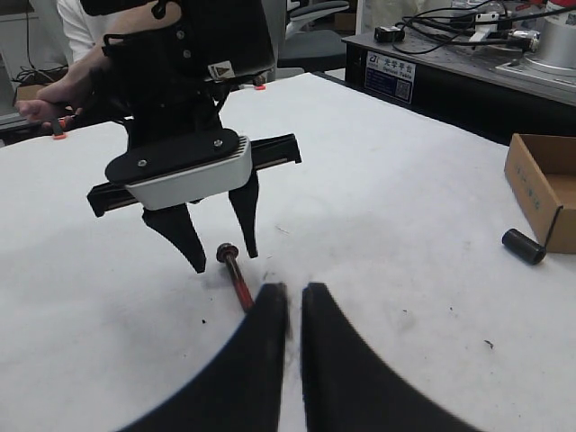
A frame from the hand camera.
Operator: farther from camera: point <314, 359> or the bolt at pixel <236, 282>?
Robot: bolt at pixel <236, 282>
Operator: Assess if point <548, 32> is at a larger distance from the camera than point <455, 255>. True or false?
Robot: True.
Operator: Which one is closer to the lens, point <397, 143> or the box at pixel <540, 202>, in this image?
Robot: box at pixel <540, 202>
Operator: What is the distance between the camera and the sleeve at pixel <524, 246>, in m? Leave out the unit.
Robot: 0.390
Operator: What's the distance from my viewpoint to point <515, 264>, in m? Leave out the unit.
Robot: 0.394
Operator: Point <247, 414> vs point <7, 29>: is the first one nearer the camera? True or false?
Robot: True.
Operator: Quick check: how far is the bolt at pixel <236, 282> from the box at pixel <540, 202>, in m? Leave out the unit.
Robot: 0.289
